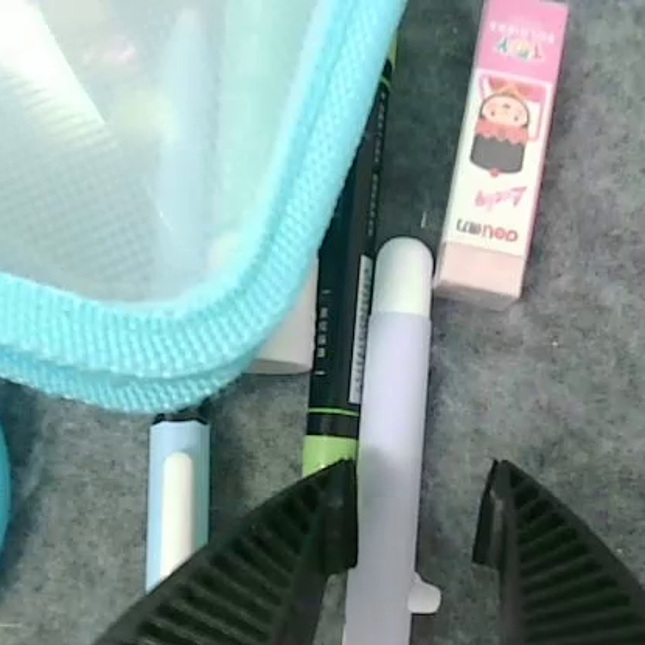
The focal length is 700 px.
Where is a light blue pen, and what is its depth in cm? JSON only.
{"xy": [174, 504], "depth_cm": 12.1}
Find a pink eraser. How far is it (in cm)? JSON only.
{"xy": [504, 148], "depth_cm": 13.0}
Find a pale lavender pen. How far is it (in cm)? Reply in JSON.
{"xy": [397, 390], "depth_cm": 12.7}
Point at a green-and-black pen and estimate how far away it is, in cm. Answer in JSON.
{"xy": [342, 333], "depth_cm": 12.9}
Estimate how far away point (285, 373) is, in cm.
13.6
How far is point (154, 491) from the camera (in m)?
0.125
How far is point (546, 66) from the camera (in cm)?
13.3
